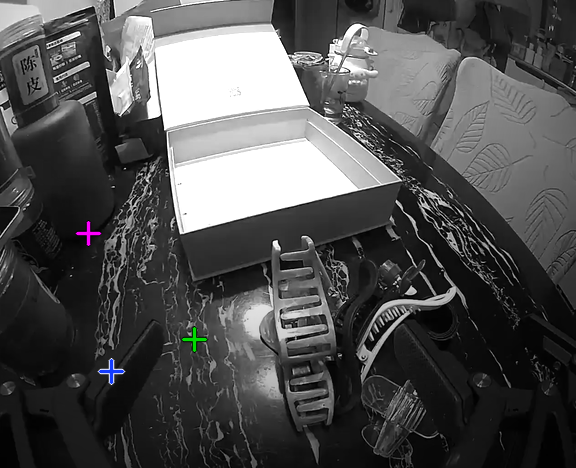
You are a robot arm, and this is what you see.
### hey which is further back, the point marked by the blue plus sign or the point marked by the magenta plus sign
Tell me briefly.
The more distant is the point marked by the magenta plus sign.

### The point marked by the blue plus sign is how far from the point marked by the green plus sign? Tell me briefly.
Estimated: 15.0 centimetres.

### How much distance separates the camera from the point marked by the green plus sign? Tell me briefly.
Around 20.5 centimetres.

